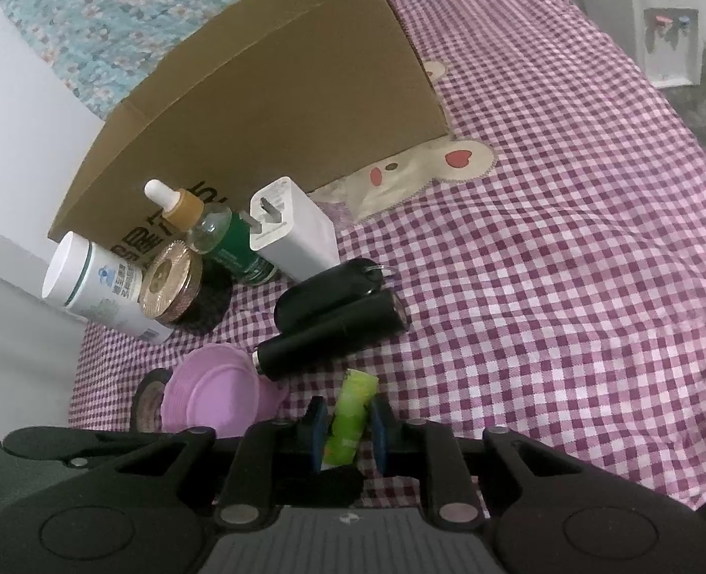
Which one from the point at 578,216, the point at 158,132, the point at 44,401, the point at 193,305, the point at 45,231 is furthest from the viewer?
the point at 44,401

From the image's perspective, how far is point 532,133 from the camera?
189 millimetres

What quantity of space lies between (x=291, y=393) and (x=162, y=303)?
0.338 ft

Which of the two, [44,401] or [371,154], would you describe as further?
[44,401]

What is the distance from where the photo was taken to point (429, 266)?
0.184 m

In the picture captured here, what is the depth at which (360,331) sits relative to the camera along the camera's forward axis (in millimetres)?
166

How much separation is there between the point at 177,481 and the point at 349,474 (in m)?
0.100

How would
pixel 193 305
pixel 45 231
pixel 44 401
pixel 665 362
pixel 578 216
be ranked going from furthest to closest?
pixel 44 401 → pixel 45 231 → pixel 193 305 → pixel 578 216 → pixel 665 362

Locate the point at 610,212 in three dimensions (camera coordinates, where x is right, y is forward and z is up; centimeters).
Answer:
(12.4, 14.8, 3.8)

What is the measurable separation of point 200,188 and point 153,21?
0.922 metres

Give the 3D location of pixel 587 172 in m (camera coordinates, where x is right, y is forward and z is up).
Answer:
(0.122, 0.162, 0.062)

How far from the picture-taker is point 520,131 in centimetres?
19.3

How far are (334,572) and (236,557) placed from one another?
1.4cm

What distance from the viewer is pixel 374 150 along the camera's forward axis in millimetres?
226

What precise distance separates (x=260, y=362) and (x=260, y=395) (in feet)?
0.055

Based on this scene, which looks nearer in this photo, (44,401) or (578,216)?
(578,216)

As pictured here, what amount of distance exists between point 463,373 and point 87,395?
36.7 centimetres

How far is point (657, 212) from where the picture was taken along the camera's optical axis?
0.134m

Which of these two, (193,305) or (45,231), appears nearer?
(193,305)

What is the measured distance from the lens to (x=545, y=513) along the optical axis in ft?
0.163

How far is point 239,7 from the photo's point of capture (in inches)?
11.30

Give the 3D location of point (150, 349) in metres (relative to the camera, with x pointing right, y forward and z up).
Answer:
(-0.167, 0.274, -0.049)

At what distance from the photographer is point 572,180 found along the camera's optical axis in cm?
16.5
